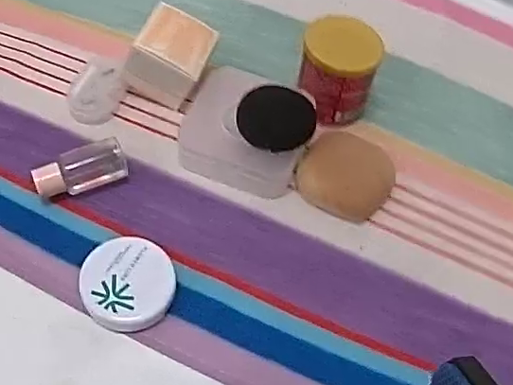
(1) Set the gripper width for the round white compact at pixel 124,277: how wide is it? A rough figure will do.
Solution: Roughly 6 cm
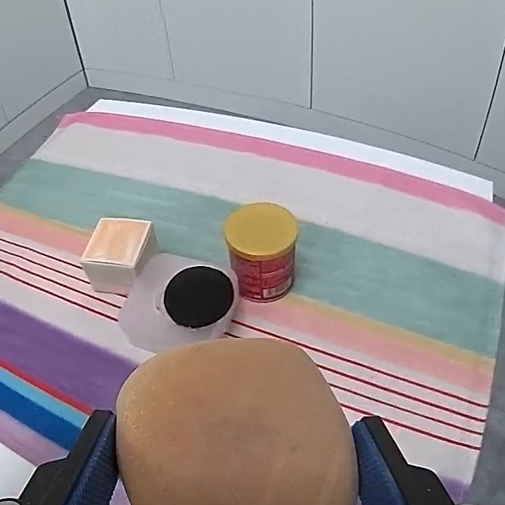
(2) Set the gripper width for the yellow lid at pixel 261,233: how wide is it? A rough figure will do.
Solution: Roughly 6 cm
